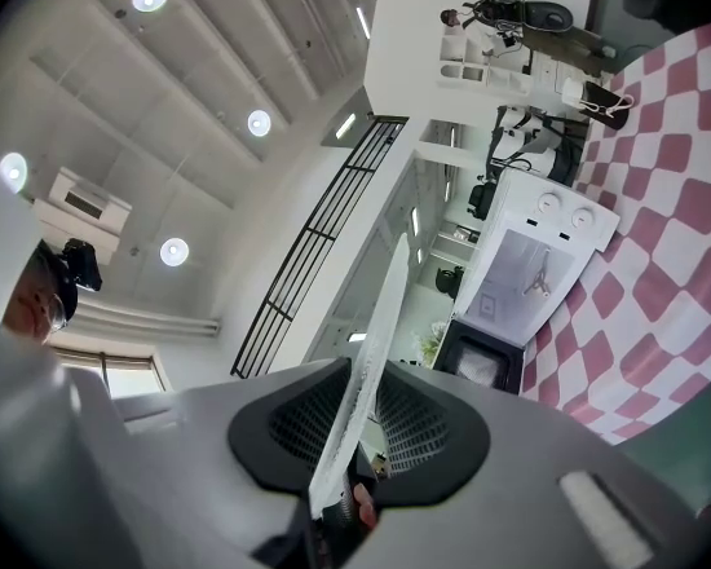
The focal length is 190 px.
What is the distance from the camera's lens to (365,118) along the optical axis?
3.761 meters

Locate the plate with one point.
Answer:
(365,371)

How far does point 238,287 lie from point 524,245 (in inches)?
174.35

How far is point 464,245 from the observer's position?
5.265m

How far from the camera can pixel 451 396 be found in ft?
0.216

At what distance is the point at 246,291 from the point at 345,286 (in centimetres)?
211.2

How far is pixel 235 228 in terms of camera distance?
13.350ft

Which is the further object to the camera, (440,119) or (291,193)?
(291,193)

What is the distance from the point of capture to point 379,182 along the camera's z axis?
3027 mm

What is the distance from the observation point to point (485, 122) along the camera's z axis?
219.1cm

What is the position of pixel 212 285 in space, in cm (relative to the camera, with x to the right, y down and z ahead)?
(-330.8, 6.1, 399.1)

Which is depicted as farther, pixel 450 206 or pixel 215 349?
pixel 450 206

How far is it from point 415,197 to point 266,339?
4.271m

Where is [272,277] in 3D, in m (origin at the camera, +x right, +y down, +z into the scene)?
(-1.583, -0.122, 3.558)

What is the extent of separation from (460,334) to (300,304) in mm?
3036

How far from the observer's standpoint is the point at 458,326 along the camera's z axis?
1.626ft

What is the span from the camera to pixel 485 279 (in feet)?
2.130

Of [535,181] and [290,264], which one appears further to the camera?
[290,264]
